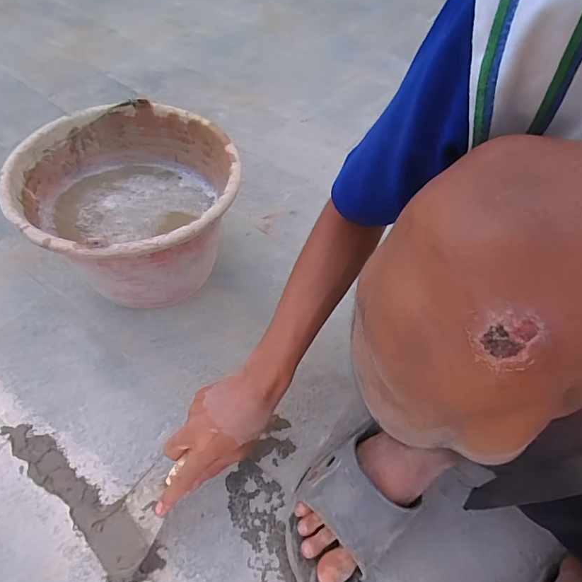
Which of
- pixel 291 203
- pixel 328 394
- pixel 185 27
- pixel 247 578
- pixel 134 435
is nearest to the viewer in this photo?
pixel 247 578

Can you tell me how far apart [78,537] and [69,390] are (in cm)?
17.3

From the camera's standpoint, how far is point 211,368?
56.3 cm

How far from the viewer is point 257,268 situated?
664 millimetres

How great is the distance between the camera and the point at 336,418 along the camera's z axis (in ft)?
1.763

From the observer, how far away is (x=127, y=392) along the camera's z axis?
0.532 m

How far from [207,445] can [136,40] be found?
46.58 inches

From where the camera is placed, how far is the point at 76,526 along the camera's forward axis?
0.446 m

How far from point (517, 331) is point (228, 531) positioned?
17.44 inches

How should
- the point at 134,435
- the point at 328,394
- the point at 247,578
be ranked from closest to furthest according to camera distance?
the point at 247,578
the point at 134,435
the point at 328,394

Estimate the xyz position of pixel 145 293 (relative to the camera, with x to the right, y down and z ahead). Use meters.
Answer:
(-0.206, 0.002, 0.559)

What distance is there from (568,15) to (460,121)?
0.055m

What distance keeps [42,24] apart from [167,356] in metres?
1.148

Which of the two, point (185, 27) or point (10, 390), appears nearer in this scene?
point (10, 390)

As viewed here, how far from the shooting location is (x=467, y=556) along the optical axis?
0.465m

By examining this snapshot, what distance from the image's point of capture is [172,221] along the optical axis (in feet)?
1.853

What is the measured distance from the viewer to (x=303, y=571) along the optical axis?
428 mm

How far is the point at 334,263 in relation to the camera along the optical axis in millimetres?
405

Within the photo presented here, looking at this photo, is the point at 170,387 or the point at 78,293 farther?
the point at 78,293

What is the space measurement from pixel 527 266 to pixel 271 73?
109.1 cm

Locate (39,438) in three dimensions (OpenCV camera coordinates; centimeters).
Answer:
(-30.8, 17.9, 49.3)

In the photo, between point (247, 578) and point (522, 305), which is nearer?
point (522, 305)

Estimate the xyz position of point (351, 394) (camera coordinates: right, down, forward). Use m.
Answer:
(0.085, 0.143, 0.561)
